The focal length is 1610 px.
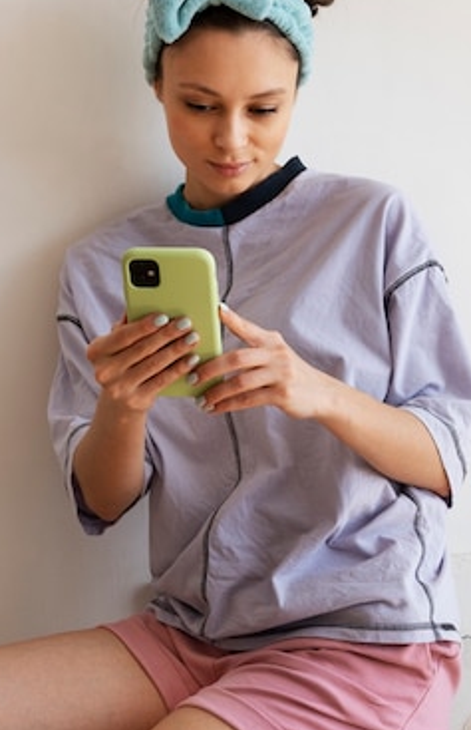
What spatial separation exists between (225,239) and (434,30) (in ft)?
1.18

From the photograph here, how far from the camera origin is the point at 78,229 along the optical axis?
65.2 inches

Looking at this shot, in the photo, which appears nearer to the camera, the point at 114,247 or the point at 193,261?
the point at 193,261

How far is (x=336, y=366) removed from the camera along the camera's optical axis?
151 cm

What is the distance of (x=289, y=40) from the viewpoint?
150 centimetres

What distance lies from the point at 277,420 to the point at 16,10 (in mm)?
486

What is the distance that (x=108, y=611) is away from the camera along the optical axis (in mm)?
1748

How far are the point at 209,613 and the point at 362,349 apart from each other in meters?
0.29

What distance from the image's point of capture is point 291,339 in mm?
1515

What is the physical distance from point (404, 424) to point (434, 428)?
0.13 feet

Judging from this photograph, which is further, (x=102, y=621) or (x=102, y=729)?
(x=102, y=621)

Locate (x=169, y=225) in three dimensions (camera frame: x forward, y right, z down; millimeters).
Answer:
(1599, -65, -139)

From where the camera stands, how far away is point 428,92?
1.73m

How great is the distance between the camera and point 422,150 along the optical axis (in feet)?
5.72

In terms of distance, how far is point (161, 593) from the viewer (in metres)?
1.63

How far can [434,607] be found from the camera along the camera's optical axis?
150cm

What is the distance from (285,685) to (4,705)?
9.9 inches

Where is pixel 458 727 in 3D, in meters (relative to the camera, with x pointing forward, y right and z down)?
(1.61, 0.22, 0.36)

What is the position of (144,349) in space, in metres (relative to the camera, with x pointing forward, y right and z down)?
(1.34, -0.08, -0.01)

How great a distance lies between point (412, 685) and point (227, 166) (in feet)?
1.65

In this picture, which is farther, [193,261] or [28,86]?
[28,86]
